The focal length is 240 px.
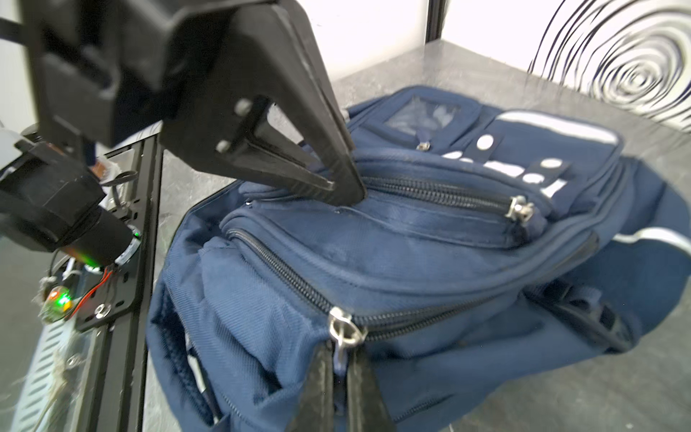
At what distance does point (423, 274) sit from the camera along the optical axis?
10.6 cm

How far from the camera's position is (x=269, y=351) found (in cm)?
10.6

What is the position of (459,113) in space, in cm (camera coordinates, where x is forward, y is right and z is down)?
(31.6, 15.9, -12.4)

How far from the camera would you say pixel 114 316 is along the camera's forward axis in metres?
0.286

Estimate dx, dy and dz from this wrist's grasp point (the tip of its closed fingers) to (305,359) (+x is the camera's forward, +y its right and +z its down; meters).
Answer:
(0.004, -0.012, 0.004)

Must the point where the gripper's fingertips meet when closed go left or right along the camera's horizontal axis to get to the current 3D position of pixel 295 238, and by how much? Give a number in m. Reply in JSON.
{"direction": "left", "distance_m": 0.021}

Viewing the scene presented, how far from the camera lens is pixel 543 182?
19.7cm

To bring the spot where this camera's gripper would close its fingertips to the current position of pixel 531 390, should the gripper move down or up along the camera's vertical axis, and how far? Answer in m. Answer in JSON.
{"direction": "down", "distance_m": 0.080}

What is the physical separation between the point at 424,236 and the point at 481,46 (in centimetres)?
66.6

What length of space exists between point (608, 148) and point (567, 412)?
21.1cm

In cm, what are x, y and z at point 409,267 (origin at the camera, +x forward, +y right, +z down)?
(10.9, 3.2, 2.2)

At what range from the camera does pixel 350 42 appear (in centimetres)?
59.8

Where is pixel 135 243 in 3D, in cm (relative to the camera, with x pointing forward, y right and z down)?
(33.5, -28.1, 3.7)

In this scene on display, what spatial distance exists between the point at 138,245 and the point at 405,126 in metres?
0.404

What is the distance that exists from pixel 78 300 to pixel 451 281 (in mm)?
423

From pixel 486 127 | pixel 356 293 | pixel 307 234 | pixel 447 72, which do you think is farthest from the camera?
pixel 447 72

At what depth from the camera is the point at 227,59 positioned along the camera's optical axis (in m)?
0.074

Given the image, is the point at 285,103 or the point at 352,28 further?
the point at 352,28

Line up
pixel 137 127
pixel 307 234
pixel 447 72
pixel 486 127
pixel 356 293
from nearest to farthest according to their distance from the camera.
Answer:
pixel 137 127 < pixel 356 293 < pixel 307 234 < pixel 486 127 < pixel 447 72

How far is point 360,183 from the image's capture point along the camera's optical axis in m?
0.114

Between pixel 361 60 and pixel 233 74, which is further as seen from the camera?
pixel 361 60

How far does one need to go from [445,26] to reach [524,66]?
250mm

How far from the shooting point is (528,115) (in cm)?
27.9

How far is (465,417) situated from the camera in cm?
18.7

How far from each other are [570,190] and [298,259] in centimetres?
20.7

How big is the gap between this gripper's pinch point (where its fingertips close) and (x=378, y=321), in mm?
20

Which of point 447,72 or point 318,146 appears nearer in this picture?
point 318,146
